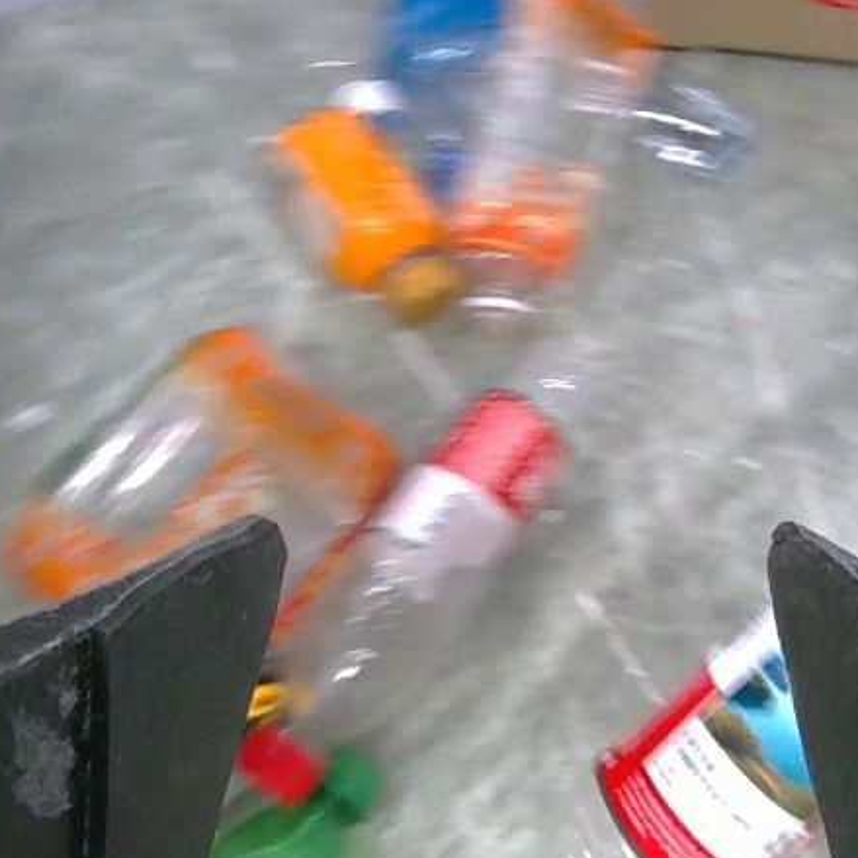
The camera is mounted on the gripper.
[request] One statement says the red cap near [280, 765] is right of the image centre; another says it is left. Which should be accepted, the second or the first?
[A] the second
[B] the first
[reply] A
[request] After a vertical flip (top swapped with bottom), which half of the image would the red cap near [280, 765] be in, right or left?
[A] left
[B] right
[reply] A
